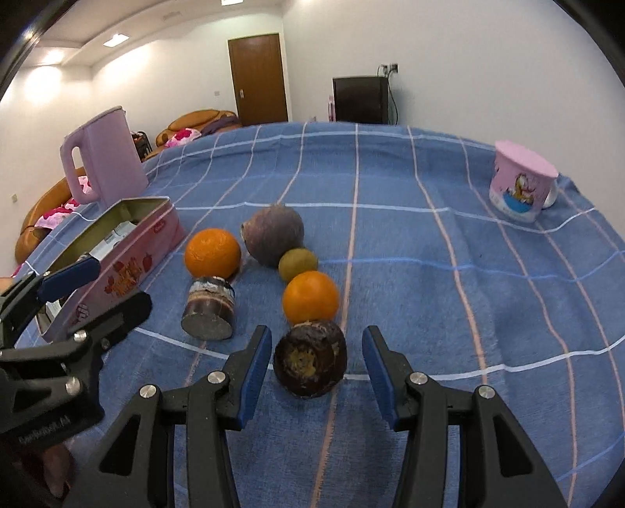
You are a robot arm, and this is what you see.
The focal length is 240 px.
the large purple fruit located at [274, 235] camera distance:
168 millimetres
the pink tin located at [129, 250] camera distance:
173 millimetres
the dark brown fruit located at [311, 358] camera distance:
109 millimetres
the spot at pixel [250, 452] camera distance:
93 millimetres
the spot at pixel [470, 372] camera distance:
109 millimetres
